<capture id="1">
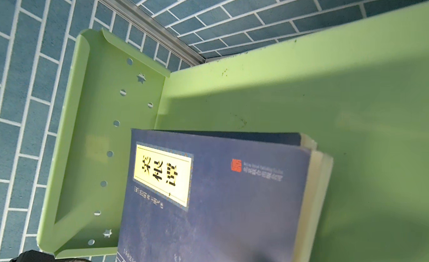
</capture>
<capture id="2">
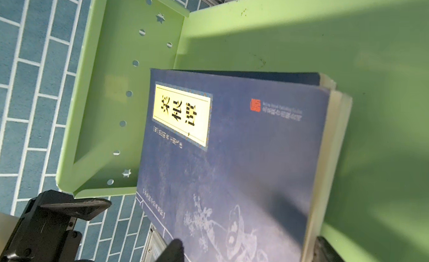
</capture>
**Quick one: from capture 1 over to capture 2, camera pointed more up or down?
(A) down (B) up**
A

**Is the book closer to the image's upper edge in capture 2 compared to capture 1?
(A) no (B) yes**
B

